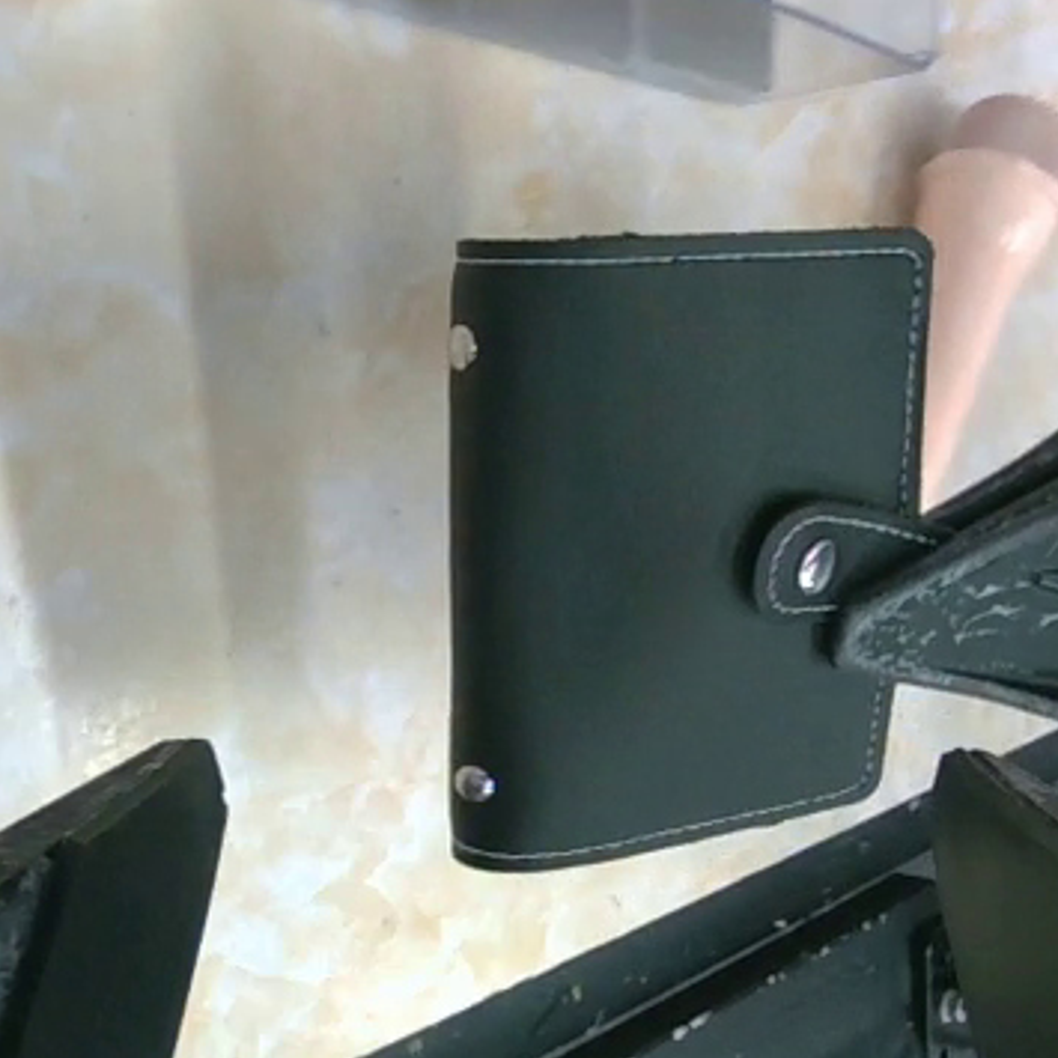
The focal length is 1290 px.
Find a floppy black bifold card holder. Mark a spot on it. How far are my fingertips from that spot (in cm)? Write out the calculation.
Where the fingertips would meet: pixel (566, 785), depth ≈ 14.9 cm
Floppy black bifold card holder: pixel (689, 371), depth ≈ 20.0 cm
Forward = object depth - fingertip depth = 20.0 - 14.9 = 5.1 cm
Right of the fingertips ≈ 1.9 cm
Down from the fingertips ≈ -5.7 cm
Total distance = √(forward² + right² + down²) = √(5.1² + 1.9² + (-5.7)²) = 7.9 cm
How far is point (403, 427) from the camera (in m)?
0.309
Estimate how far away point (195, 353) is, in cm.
27.1
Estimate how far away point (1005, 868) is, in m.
0.123
